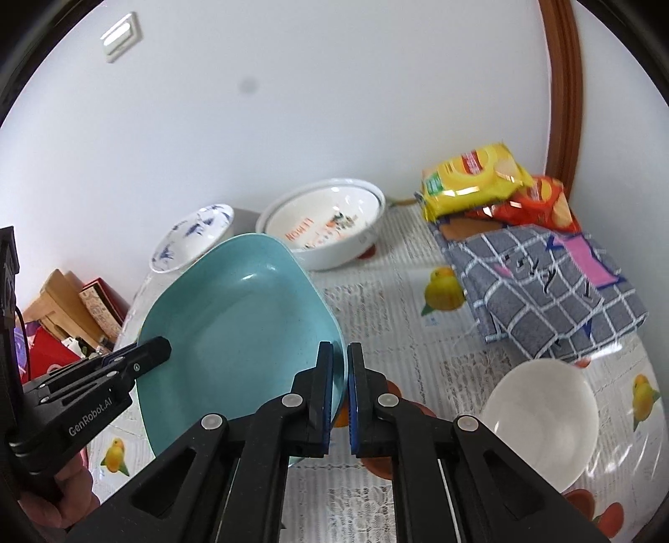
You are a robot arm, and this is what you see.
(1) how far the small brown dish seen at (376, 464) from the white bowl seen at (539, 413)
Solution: Roughly 6.6 inches.
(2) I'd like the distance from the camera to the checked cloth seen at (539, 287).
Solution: The depth is 9.4 inches.
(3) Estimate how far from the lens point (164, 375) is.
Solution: It's roughly 5.6 inches from the lens.
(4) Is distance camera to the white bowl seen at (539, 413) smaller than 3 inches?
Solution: No.
